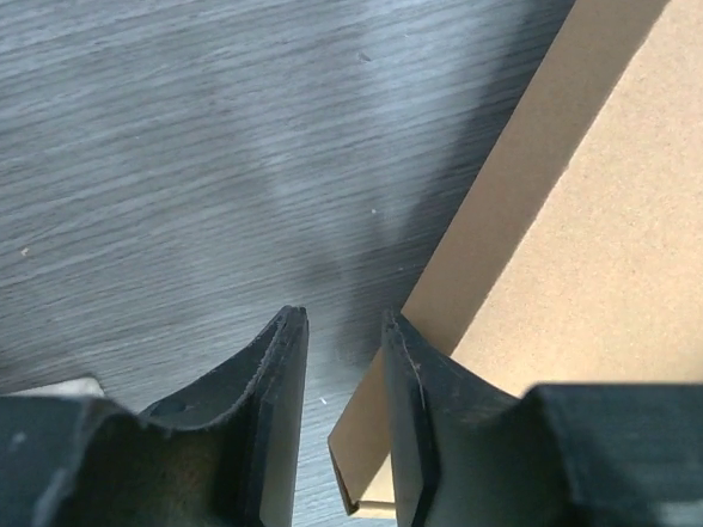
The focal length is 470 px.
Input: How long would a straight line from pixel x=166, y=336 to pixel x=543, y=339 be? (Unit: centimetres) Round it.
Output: Approx. 13 cm
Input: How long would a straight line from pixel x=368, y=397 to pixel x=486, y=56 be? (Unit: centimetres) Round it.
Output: Approx. 12 cm
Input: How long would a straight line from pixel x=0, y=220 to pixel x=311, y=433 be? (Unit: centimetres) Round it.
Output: Approx. 14 cm
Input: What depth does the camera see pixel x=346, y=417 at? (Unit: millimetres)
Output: Approx. 167 mm
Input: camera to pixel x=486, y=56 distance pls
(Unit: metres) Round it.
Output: Approx. 0.16 m
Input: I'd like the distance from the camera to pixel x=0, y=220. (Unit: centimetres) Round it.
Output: Approx. 16 cm
